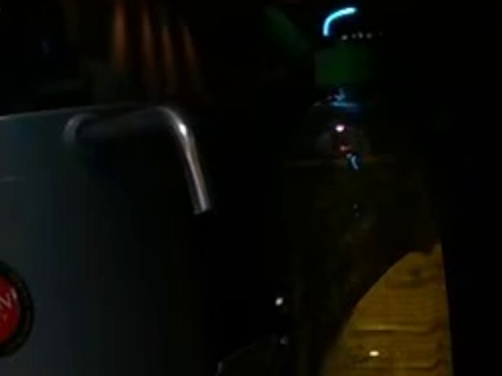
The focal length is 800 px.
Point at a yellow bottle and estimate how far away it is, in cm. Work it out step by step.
Pixel: (371, 293)
Endpoints: (294, 313), (446, 302)
Span in the image = sqrt((446 - 294)**2 + (313 - 302)**2) = 152 px
Physical span ~ 7.9 cm
Distance from the camera = focal length * physical span / span in the image = 800 * 7.9 / 152 = 41.6 cm
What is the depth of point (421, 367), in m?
0.400
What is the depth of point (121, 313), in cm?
36.2
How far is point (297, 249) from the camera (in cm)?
40.4
